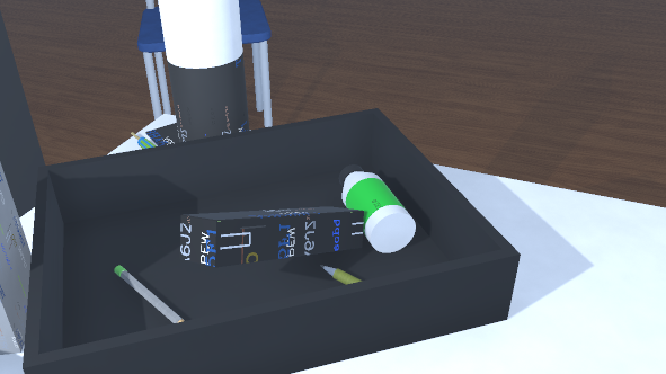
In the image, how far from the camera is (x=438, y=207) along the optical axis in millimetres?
652

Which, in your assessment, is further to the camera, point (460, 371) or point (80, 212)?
point (80, 212)

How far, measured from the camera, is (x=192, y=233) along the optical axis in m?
0.516

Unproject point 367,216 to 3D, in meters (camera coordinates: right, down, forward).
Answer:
(0.035, 0.030, 0.651)

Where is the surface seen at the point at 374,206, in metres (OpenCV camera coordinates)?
(0.042, 0.020, 0.652)

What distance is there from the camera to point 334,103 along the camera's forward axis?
268.8 centimetres

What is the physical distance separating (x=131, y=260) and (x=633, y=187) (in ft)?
6.179

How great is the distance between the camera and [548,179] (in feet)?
7.129

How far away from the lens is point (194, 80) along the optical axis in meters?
0.700

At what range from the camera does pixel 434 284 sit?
532 mm

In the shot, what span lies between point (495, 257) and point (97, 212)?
1.444ft

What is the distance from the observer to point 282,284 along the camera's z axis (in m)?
0.621

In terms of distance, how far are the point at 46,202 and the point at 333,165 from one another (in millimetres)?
339

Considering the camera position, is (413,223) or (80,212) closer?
(413,223)

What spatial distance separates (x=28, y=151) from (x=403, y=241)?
772 millimetres

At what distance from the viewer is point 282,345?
510mm

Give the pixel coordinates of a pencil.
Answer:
[148, 295]

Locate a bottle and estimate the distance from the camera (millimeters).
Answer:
(202, 35), 673 millimeters
